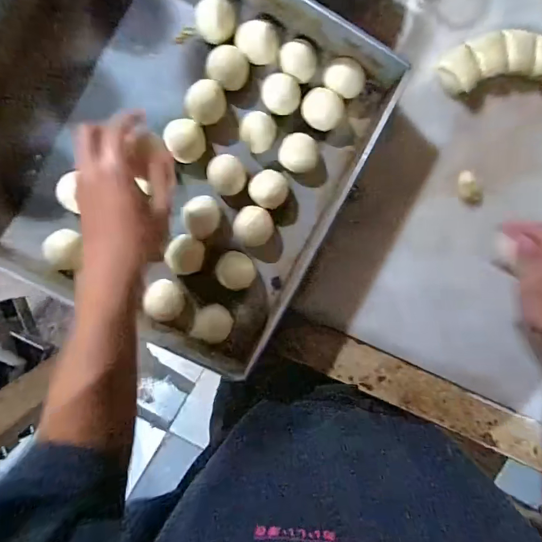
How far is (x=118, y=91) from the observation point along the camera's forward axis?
494mm

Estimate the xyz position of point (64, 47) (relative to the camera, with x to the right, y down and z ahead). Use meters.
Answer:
(-0.235, -0.257, 0.462)

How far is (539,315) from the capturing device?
0.39m

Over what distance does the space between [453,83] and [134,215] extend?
0.43 m

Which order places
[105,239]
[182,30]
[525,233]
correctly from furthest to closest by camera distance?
[182,30], [525,233], [105,239]

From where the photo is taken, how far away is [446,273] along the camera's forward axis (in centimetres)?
55.4

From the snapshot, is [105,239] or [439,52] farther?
[439,52]

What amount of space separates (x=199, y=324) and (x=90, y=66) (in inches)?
13.24

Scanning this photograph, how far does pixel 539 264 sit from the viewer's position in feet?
1.29

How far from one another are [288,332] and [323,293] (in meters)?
0.07

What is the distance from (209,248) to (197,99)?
18.0 centimetres

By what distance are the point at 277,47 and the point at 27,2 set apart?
0.27 metres

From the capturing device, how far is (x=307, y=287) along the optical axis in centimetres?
55.3

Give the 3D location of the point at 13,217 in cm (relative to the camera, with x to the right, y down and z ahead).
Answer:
(-31.0, -6.6, 50.0)

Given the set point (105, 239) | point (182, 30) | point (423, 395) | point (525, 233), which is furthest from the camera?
point (423, 395)

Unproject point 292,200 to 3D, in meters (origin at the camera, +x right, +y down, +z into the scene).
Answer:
(0.029, -0.093, 0.517)

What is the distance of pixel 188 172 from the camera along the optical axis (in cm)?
50.3

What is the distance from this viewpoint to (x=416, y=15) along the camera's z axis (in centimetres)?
49.6

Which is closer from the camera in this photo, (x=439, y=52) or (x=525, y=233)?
(x=525, y=233)

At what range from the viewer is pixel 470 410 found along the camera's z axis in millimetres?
563

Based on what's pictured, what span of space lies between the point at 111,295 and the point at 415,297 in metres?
0.41

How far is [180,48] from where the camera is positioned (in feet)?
1.60

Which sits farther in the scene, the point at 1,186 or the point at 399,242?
the point at 399,242
